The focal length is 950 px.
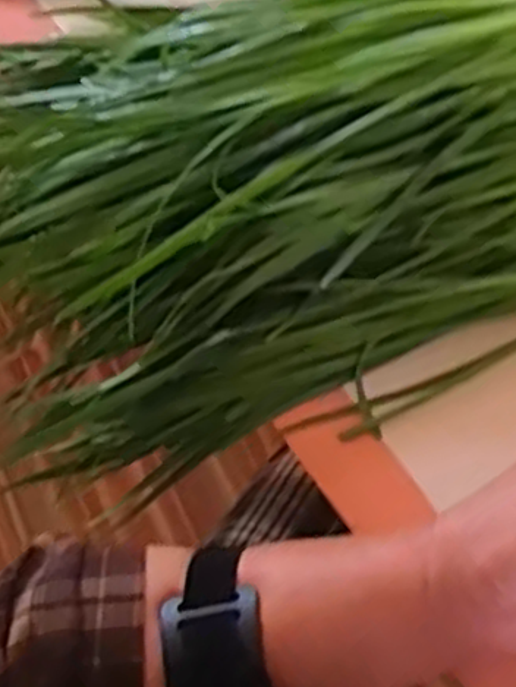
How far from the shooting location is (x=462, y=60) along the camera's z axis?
396mm

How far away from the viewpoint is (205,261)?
42.8 centimetres

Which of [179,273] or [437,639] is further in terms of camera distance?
[179,273]

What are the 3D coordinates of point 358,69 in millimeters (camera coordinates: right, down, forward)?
(45, -122, 411)

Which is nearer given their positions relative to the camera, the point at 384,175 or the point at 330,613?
the point at 330,613

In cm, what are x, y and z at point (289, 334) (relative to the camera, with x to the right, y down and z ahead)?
(1.5, -0.4, 41.8)

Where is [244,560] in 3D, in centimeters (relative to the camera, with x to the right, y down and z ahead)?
(-0.4, 8.3, 37.5)

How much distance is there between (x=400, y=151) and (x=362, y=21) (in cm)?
6.5

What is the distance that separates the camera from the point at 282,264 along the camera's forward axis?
41.8 cm

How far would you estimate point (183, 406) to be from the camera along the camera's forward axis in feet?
1.387

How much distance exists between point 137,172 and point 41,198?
0.051 metres

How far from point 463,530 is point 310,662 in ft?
0.239

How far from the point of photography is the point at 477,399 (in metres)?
0.416

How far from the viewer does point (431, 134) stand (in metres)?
0.409

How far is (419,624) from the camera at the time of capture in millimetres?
349

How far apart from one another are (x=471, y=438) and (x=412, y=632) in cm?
9.6

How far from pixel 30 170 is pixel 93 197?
4.3 cm

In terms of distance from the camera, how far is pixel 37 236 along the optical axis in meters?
0.458

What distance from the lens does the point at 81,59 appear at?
0.489m
